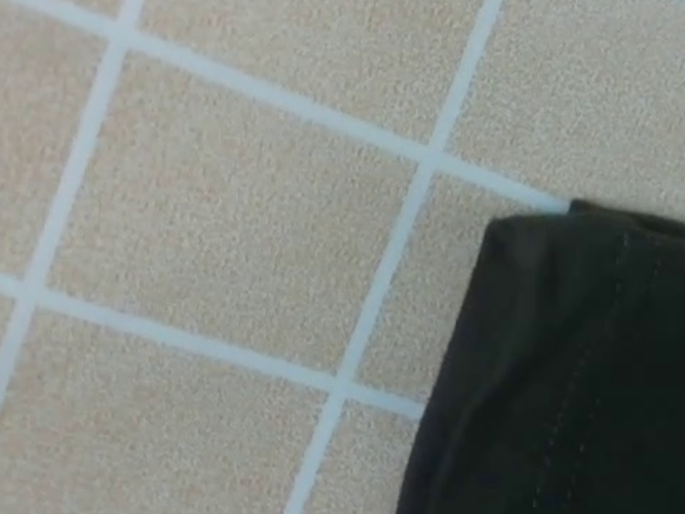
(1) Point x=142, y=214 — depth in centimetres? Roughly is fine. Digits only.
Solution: 19
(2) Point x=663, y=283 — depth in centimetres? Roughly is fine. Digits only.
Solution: 20
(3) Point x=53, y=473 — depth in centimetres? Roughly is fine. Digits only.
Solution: 19
